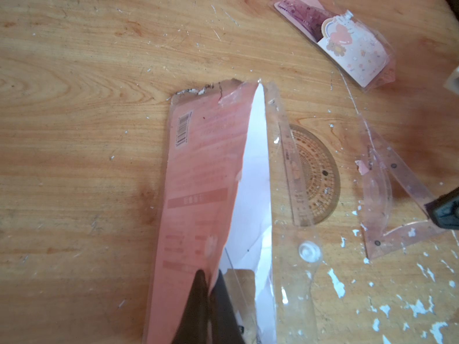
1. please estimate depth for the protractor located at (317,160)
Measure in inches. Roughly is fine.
8 inches
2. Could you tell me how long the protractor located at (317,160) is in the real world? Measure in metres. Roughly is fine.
0.08 metres
